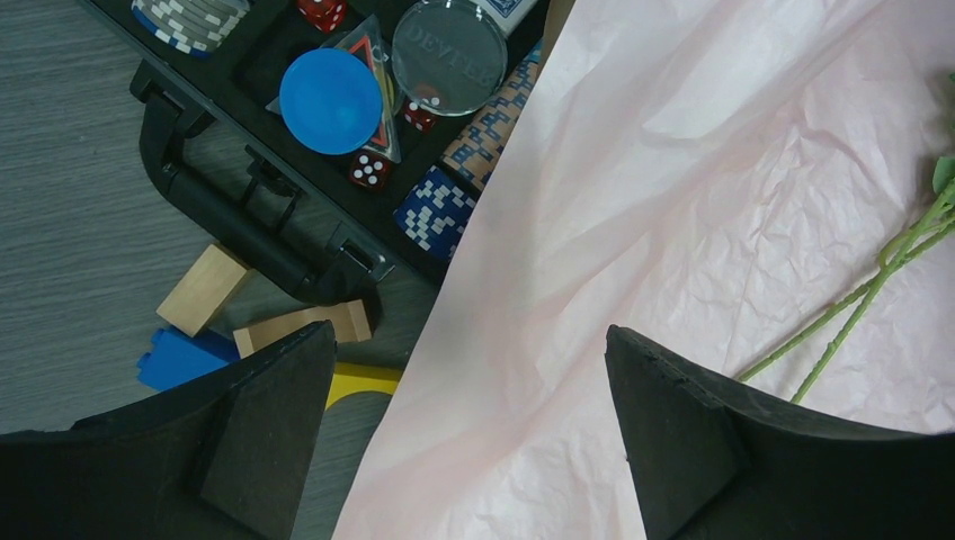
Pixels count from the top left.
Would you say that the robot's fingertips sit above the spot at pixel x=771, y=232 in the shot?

No.

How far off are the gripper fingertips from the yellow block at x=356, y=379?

I'd put it at 164 mm.

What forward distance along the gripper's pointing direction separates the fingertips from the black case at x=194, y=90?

Around 136 mm to go.

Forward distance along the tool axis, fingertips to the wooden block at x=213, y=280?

Around 89 mm forward.

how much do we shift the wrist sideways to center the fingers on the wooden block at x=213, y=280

It comes to 144 mm left.

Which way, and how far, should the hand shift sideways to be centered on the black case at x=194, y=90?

Estimate: 134 mm left.

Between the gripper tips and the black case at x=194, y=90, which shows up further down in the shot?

In the shot, the gripper tips appear further down.

